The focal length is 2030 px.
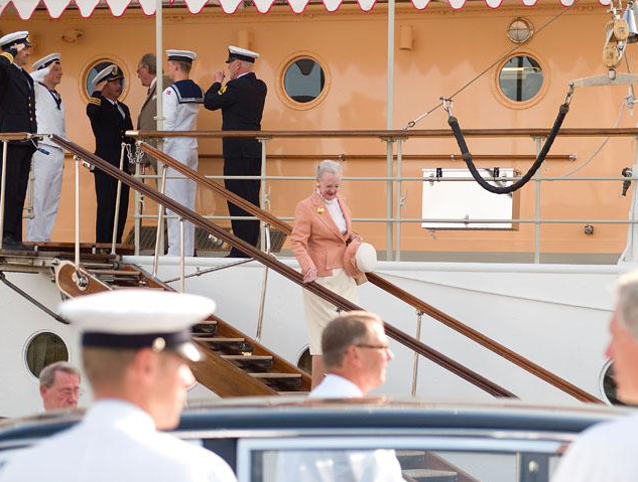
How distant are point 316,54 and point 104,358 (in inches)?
646

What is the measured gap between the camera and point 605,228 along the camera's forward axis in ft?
61.4

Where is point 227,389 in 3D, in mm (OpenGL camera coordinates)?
(-583, -948, -12898)

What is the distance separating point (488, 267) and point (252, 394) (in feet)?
9.70

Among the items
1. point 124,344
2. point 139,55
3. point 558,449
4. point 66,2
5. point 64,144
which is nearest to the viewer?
point 124,344

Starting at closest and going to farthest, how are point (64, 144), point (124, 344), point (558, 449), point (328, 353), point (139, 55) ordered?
point (124, 344), point (558, 449), point (328, 353), point (64, 144), point (139, 55)

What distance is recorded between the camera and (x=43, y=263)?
1421 centimetres

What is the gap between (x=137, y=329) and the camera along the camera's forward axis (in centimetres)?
367

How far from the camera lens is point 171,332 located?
12.3 ft

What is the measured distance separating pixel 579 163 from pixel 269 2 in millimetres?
3619

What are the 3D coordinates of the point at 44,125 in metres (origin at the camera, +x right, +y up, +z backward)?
(-2.48, 1.05, -18.36)

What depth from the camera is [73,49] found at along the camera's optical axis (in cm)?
2074

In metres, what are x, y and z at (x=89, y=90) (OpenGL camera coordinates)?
(-2.35, 1.55, -20.78)

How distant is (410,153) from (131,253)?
3.40 m

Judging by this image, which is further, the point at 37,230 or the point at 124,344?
the point at 37,230

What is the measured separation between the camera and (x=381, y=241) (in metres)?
19.7

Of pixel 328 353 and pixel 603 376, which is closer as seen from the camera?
pixel 328 353

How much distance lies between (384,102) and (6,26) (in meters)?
4.10

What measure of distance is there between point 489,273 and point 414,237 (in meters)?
4.40

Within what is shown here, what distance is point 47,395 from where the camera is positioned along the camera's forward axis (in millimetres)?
9516

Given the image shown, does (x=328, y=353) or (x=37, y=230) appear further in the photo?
(x=37, y=230)

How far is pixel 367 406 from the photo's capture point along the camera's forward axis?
15.8ft

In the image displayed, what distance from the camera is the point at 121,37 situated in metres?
20.7
